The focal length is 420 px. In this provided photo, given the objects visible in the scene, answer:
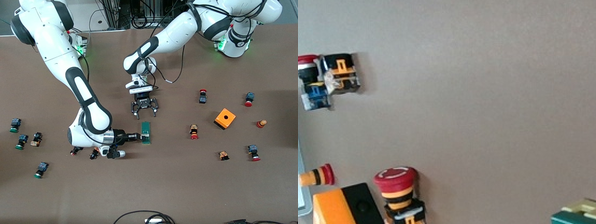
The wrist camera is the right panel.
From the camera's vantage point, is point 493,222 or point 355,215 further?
point 355,215

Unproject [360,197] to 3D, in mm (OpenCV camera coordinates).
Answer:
(-108, 110, 548)

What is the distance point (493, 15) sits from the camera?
0.846ft

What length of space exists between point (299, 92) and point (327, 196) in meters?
0.353

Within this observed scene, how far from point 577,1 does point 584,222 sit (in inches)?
4.09

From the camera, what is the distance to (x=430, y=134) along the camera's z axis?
0.364 m

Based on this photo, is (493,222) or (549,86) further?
(493,222)

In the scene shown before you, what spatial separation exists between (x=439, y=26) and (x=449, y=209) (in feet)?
0.493

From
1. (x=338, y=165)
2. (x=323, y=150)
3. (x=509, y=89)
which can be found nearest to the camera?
(x=509, y=89)

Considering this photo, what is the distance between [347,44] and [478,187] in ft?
0.937

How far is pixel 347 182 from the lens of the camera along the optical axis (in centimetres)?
65.1

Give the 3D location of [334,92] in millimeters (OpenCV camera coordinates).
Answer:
(-127, -21, 516)

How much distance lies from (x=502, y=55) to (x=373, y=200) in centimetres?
35.3

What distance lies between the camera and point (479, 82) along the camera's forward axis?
0.928 ft

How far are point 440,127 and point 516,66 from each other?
0.385 ft

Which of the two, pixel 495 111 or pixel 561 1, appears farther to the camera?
pixel 495 111

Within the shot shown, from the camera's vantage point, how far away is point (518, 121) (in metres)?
0.250

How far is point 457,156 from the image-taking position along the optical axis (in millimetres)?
327

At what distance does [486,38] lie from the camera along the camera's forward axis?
0.267 meters

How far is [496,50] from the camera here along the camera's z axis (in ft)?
0.855

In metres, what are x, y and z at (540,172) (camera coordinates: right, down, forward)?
(0.055, 0.035, 0.238)

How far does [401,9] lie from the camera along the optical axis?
37.3 cm

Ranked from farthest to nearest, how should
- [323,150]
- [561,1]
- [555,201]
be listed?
1. [323,150]
2. [555,201]
3. [561,1]
